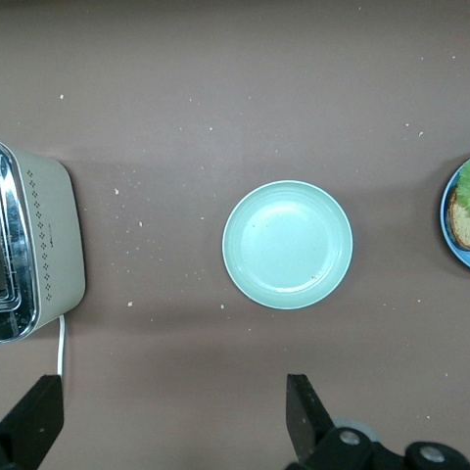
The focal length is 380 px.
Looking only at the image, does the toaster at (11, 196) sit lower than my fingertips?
No.
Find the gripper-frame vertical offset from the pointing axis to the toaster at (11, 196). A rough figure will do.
Go 9 centimeters up.
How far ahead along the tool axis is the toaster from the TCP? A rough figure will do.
Estimated 28 centimeters.
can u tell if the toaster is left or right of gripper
Left, no doubt.
